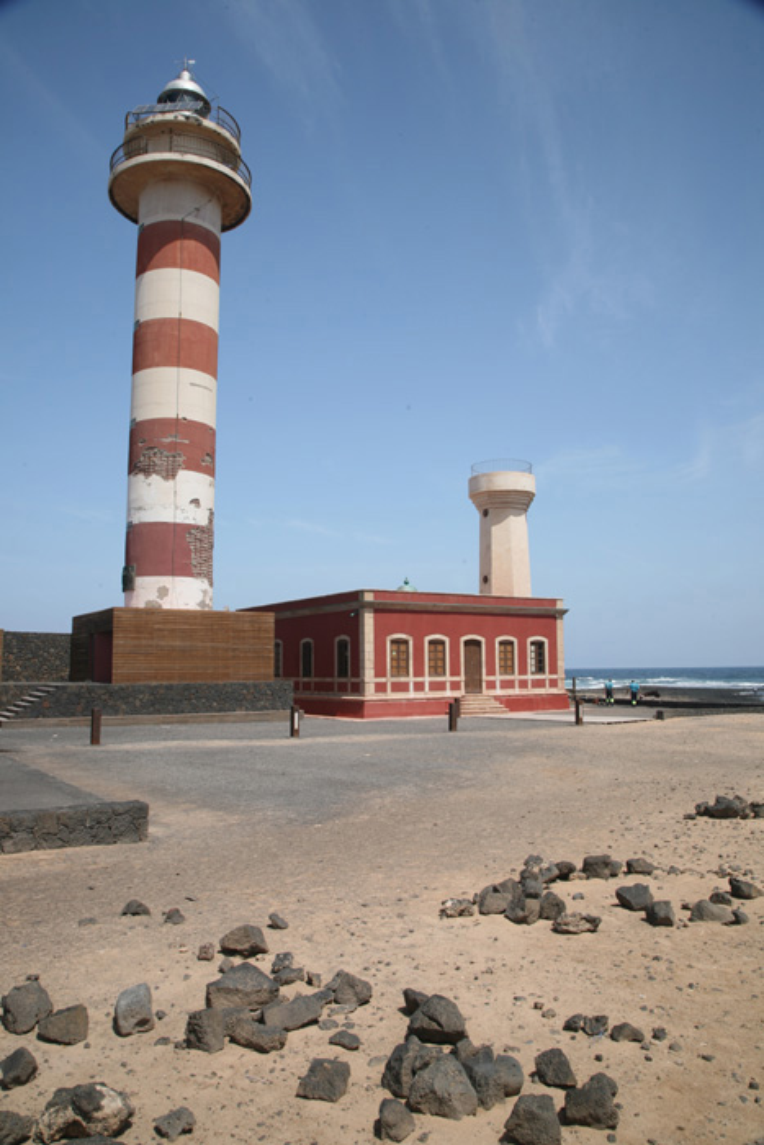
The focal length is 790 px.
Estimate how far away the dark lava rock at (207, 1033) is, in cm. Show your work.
Endpoints: (207, 1008), (207, 1053)
Real span ≈ 21.6 cm
Span in pixels = 1053 − 1008 = 45 px
Distance from the camera = focal length × real span ÷ span in pixels = 790 × 21.6 ÷ 45 = 379.2 cm
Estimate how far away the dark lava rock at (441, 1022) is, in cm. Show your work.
Endpoints: (407, 1027), (466, 1027)
Real span ≈ 28.4 cm
Span in pixels = 466 − 407 = 59 px
Distance from the camera = focal length × real span ÷ span in pixels = 790 × 28.4 ÷ 59 = 380.3 cm
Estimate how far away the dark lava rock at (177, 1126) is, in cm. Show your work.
Endpoints: (155, 1133), (194, 1116)
Real span ≈ 16.9 cm
Span in pixels = √((194 − 155)² + (1133 − 1116)²) = 43 px
Distance from the camera = focal length × real span ÷ span in pixels = 790 × 16.9 ÷ 43 = 310.5 cm
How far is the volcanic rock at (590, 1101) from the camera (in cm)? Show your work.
Endpoints: (561, 1111), (618, 1110)
Real span ≈ 23.3 cm
Span in pixels = √((618 − 561)² + (1111 − 1110)²) = 57 px
Distance from the camera = focal length × real span ÷ span in pixels = 790 × 23.3 ÷ 57 = 322.9 cm
